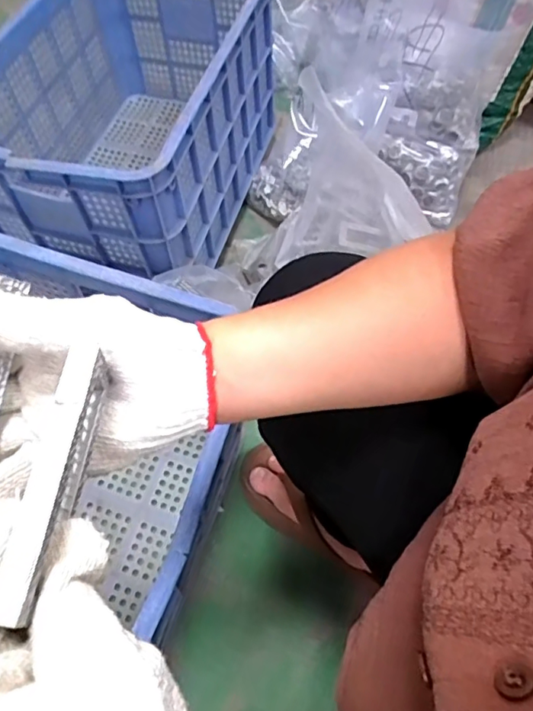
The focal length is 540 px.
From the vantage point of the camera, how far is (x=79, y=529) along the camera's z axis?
0.770 ft

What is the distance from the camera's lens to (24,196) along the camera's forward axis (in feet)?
2.272

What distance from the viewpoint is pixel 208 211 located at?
812 mm

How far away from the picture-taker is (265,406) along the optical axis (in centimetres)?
30.2

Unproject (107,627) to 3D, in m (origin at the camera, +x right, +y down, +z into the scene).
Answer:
(-0.059, 0.100, 0.201)

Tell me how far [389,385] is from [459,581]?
0.393 feet

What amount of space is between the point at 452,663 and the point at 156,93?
1.119m

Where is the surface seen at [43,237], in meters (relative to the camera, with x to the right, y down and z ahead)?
(-0.320, -0.170, 0.759)

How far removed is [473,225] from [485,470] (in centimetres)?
14.3

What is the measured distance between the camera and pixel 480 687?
182mm

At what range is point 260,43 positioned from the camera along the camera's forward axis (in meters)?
0.844

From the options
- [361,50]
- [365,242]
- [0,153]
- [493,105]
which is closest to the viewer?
[0,153]

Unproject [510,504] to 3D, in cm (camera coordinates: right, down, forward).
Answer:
(9.3, 5.7, 20.9)

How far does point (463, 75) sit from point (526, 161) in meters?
0.293

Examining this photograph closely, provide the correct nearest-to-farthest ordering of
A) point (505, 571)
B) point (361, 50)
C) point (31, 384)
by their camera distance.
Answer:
1. point (505, 571)
2. point (31, 384)
3. point (361, 50)

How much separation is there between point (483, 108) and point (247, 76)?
1.564 feet

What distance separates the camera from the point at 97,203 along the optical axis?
2.176 ft

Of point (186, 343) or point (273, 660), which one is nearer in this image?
point (186, 343)

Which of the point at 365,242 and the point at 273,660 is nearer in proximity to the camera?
the point at 273,660

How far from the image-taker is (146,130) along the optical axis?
105.7 cm

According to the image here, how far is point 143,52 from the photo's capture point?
3.283ft

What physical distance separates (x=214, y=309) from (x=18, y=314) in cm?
31.3
